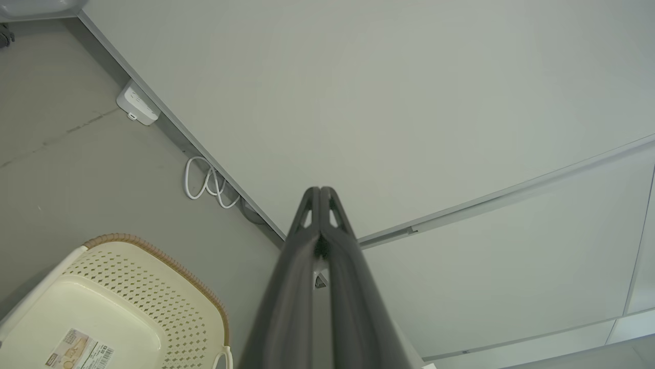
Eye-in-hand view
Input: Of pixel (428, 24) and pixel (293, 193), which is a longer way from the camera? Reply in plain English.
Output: Between pixel (428, 24) and pixel (293, 193), the one lying at greater depth is pixel (293, 193).
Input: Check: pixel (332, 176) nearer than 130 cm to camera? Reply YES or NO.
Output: YES
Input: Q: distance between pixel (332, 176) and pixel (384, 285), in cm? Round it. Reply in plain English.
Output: The direct distance between pixel (332, 176) and pixel (384, 285) works out to 62 cm.
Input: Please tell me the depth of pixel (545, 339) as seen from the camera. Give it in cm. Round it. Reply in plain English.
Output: Seen from the camera, pixel (545, 339) lies at a depth of 129 cm.
